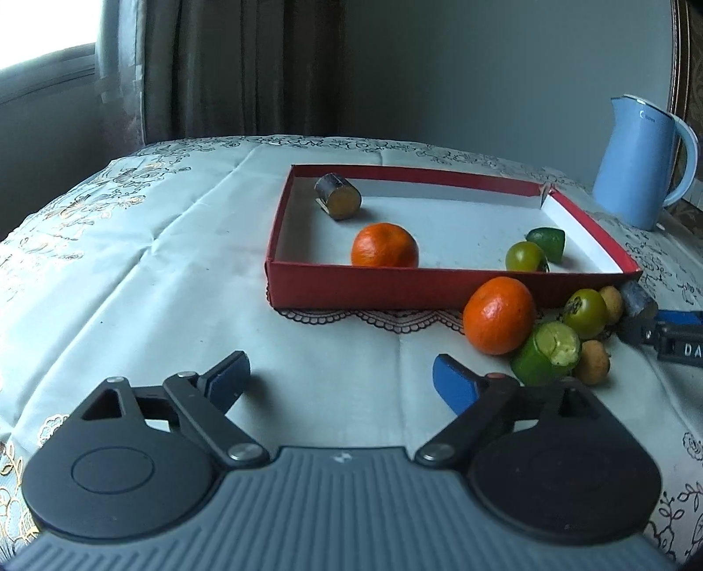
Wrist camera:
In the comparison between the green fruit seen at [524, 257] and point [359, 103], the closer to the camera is the green fruit seen at [524, 257].
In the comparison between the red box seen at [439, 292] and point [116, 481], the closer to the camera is point [116, 481].
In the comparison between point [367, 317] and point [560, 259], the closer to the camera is point [367, 317].
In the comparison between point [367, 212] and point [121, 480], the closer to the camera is point [121, 480].
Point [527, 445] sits 0.06 m from the camera.
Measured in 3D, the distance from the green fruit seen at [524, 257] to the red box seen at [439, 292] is 0.08 m.
